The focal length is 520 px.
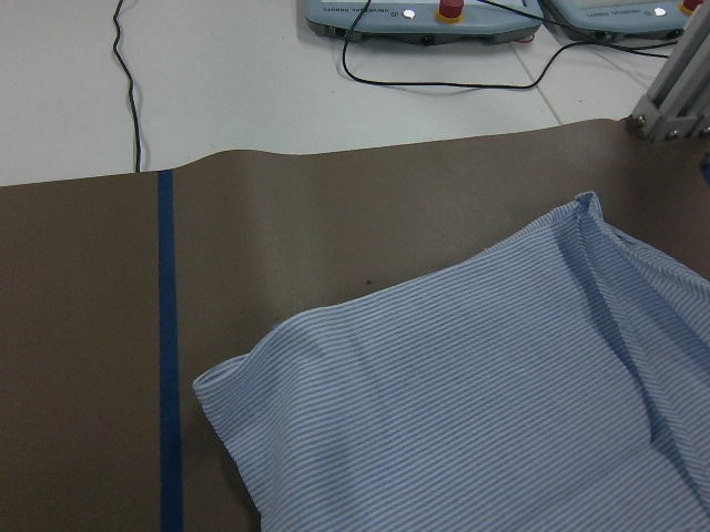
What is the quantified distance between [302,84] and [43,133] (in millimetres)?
273

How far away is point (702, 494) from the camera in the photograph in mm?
257

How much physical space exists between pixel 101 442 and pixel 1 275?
126 mm

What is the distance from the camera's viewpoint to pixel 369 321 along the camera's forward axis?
289mm

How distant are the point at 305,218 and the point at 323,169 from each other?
1.88 inches

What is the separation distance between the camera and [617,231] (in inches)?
14.00

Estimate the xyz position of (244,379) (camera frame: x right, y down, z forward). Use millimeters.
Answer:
(-56, 56, 260)

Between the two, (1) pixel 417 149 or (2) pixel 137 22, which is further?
(2) pixel 137 22

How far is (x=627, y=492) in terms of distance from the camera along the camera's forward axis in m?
0.26

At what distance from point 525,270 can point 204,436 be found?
21.3 centimetres

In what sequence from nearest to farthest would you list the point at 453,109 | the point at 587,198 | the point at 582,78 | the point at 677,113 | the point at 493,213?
the point at 587,198
the point at 493,213
the point at 677,113
the point at 453,109
the point at 582,78

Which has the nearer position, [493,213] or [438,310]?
[438,310]

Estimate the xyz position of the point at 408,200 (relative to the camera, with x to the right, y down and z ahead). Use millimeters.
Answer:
(37, -48, 359)

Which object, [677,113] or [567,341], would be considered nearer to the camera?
[567,341]

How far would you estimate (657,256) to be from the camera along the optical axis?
343 mm

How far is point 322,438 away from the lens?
0.847 ft

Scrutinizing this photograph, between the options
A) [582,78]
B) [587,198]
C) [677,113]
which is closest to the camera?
[587,198]

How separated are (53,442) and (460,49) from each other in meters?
0.60

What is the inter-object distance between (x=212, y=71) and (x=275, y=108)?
96mm

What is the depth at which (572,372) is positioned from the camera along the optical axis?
11.52 inches

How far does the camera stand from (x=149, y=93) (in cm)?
56.3

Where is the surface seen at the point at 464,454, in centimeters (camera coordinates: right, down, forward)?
(5.5, 9.4, 26.1)

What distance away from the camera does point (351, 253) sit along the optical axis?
330mm
